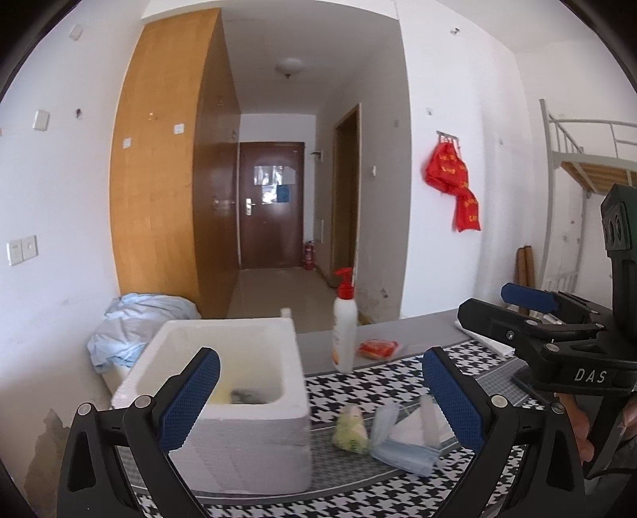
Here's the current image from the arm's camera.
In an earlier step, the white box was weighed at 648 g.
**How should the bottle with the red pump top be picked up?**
Grip its body, keep it upright and avoid pressing the pump.

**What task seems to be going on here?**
Small items on the table seem to be getting sorted into the white box using grippers.

**Does the blue face mask located at (393, 445) fall at a range of less than 100 mm from the camera? Answer yes or no.**
no

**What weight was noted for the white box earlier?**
648 g

**closer to camera: the red packet located at (378, 349) or the point at (161, 352)?**
point at (161, 352)

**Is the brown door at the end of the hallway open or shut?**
Shut

